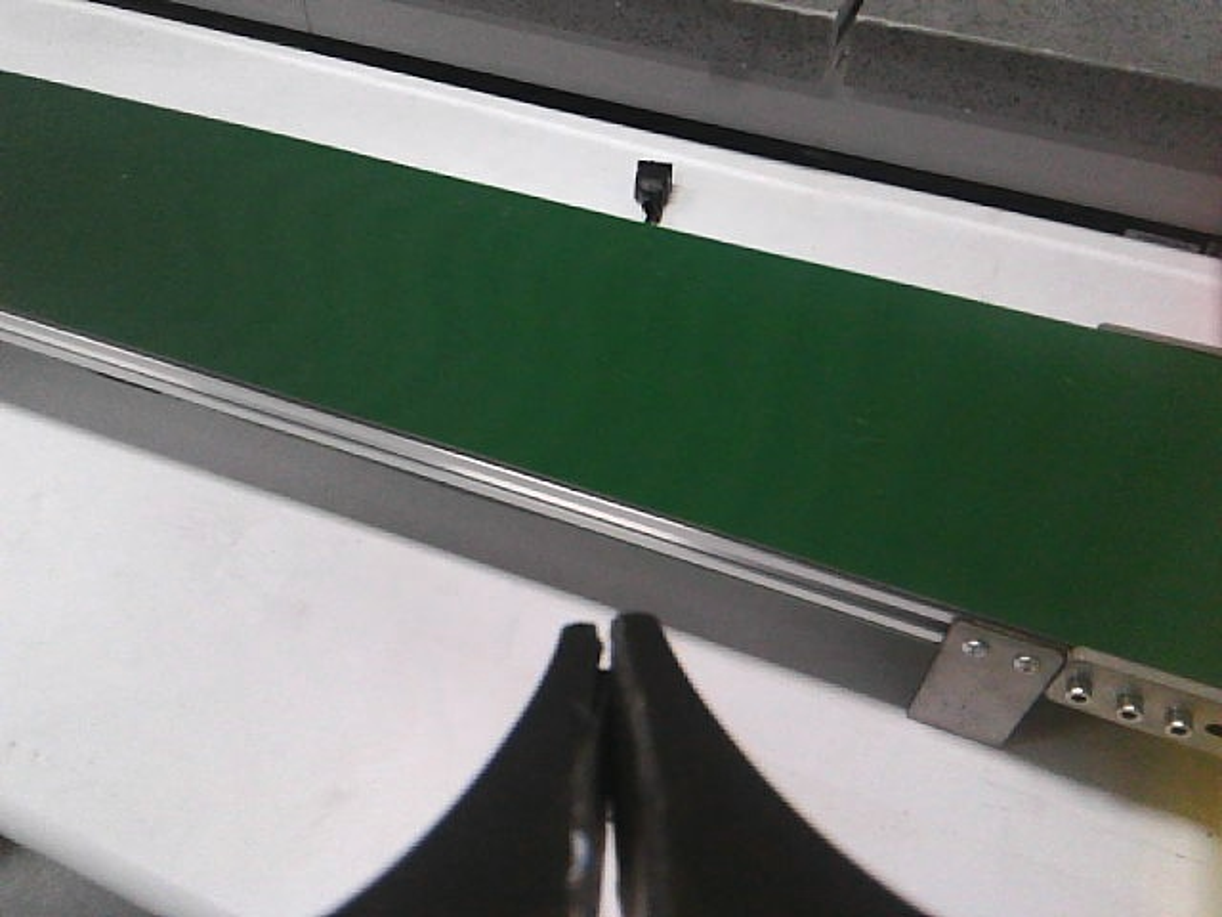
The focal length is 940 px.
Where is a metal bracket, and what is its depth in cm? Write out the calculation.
Location: (986, 677)
Edge pixels: (936, 658), (1032, 706)
Size in the image = sqrt((1032 - 936)^2 + (706 - 658)^2) = 107 px
Physical size: about 3.4 cm
Distance from the camera = focal length * physical size / size in the image = 940 * 3.4 / 107 = 29.9 cm
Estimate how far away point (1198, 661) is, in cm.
28.2
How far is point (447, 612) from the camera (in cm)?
37.4
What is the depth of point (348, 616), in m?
0.373
